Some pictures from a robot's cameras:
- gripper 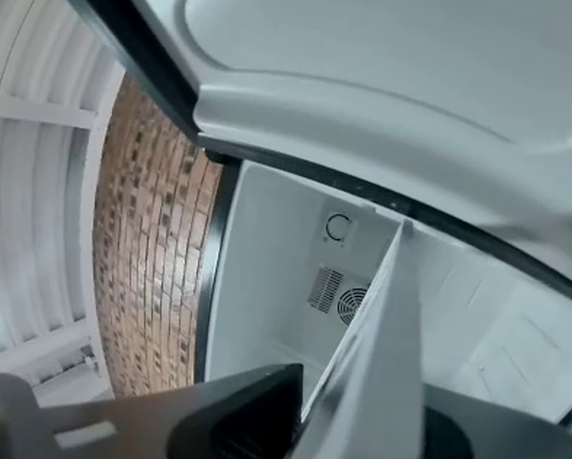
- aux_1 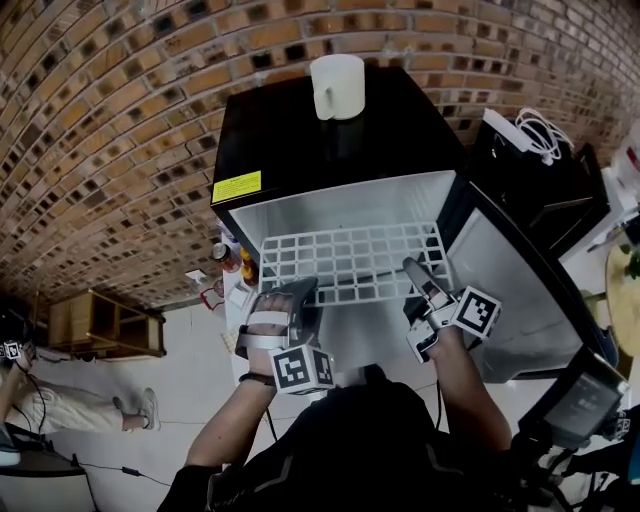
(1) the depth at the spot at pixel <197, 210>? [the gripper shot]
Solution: 72.0 cm
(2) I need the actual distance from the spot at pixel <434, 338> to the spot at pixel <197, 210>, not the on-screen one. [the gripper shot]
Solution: 73.8 cm
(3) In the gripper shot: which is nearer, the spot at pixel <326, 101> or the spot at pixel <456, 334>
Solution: the spot at pixel <326, 101>
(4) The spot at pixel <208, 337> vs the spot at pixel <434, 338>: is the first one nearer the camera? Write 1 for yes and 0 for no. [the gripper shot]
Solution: 1
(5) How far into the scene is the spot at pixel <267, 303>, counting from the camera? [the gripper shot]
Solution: 33.4 cm
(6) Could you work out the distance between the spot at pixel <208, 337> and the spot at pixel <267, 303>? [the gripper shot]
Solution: 11.1 cm
